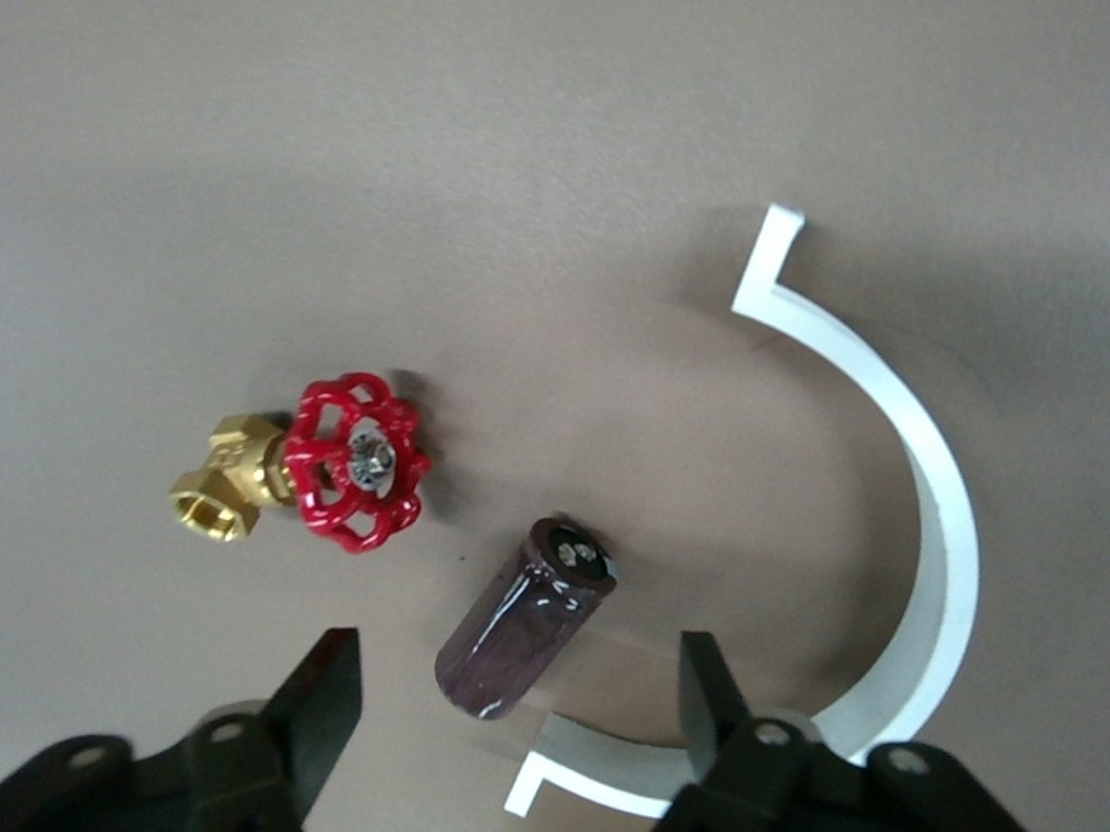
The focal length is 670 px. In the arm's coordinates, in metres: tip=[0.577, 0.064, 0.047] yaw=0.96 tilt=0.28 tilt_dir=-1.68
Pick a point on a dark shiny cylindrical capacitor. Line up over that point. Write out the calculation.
Dark shiny cylindrical capacitor: at (526, 616)
Spot straight below the gripper: (547, 623)
Error right in the picture ~ -0.006 m
Error up in the picture ~ 0.002 m
Picture right, in the arm's axes = (cos(yaw), sin(yaw)) = (cos(0.96), sin(0.96)) = (0.574, 0.819)
Picture up, in the arm's axes = (-sin(yaw), cos(yaw)) = (-0.819, 0.574)
Move = error right * picture right + error up * picture up = -0.006 * (0.574, 0.819) + 0.002 * (-0.819, 0.574) = (-0.005, -0.004) m
Goal = tip + move = (0.577, 0.064) + (-0.005, -0.004) = (0.572, 0.060) m
Distance to move = sqrt((-0.005)**2 + (-0.004)**2) = 0.006 m
Lined up already (within 0.02 m)? 0.006 < 0.02, so yes
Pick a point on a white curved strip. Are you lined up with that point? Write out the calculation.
White curved strip: at (928, 520)
Spot straight below the gripper: (547, 623)
Error right in the picture ~ 0.099 m
Error up in the picture ~ 0.031 m
Picture right, in the arm's axes = (cos(yaw), sin(yaw)) = (cos(0.96), sin(0.96)) = (0.574, 0.819)
Picture up, in the arm's axes = (-sin(yaw), cos(yaw)) = (-0.819, 0.574)
Move = error right * picture right + error up * picture up = 0.099 * (0.574, 0.819) + 0.031 * (-0.819, 0.574) = (0.031, 0.099) m
Goal = tip + move = (0.577, 0.064) + (0.031, 0.099) = (0.608, 0.163) m
Distance to move = sqrt(0.031**2 + 0.099**2) = 0.104 m
Lined up (within 0.02 m)? 0.104 >= 0.02, so no
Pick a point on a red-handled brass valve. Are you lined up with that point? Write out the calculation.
Red-handled brass valve: at (313, 468)
Spot straight below the gripper: (547, 623)
Error right in the picture ~ -0.056 m
Error up in the picture ~ 0.049 m
Picture right, in the arm's axes = (cos(yaw), sin(yaw)) = (cos(0.96), sin(0.96)) = (0.574, 0.819)
Picture up, in the arm's axes = (-sin(yaw), cos(yaw)) = (-0.819, 0.574)
Move = error right * picture right + error up * picture up = -0.056 * (0.574, 0.819) + 0.049 * (-0.819, 0.574) = (-0.072, -0.018) m
Goal = tip + move = (0.577, 0.064) + (-0.072, -0.018) = (0.505, 0.046) m
Distance to move = sqrt((-0.072)**2 + (-0.018)**2) = 0.074 m
Lined up (within 0.02 m)? 0.074 >= 0.02, so no
